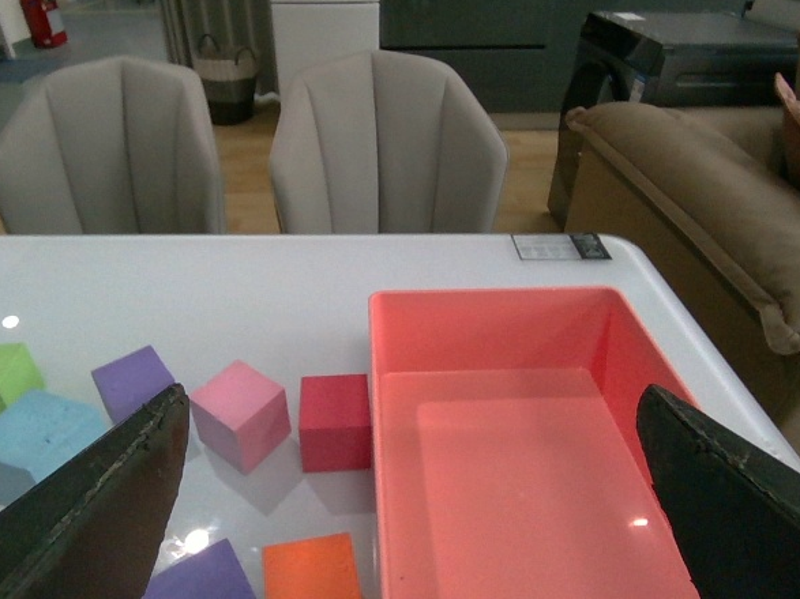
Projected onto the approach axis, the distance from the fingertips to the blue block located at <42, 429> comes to twenty-three centimetres.
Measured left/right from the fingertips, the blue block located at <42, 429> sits twenty-seven centimetres left.
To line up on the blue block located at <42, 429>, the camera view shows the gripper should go down.
